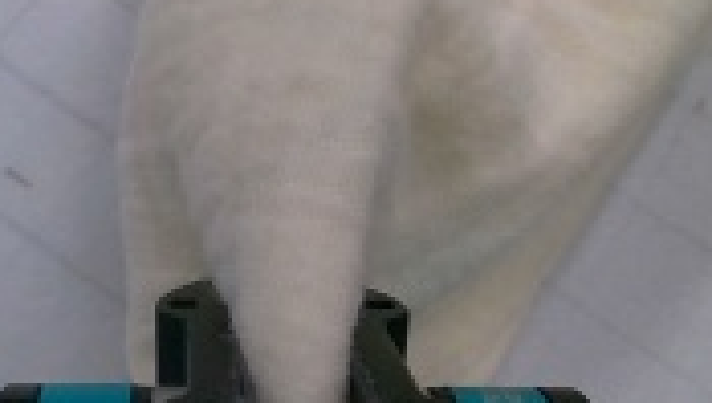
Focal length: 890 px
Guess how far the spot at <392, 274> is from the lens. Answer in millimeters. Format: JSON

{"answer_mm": 106}

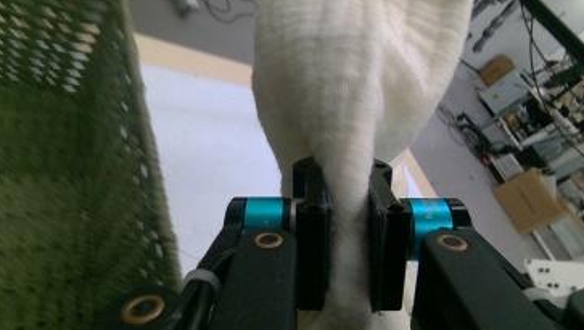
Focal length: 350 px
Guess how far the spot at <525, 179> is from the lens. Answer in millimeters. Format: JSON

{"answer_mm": 2726}

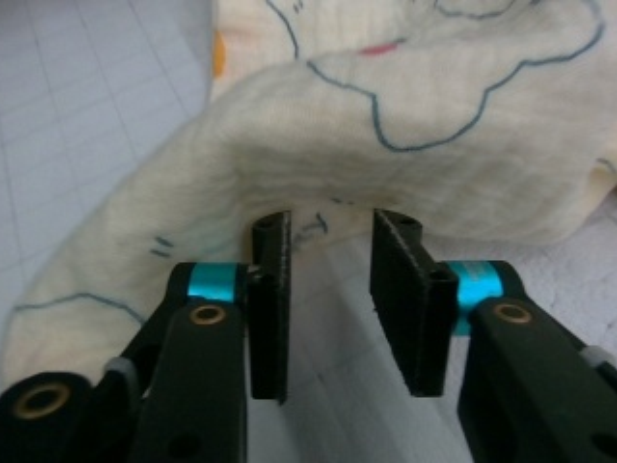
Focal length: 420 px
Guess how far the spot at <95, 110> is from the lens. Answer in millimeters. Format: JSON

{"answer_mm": 167}

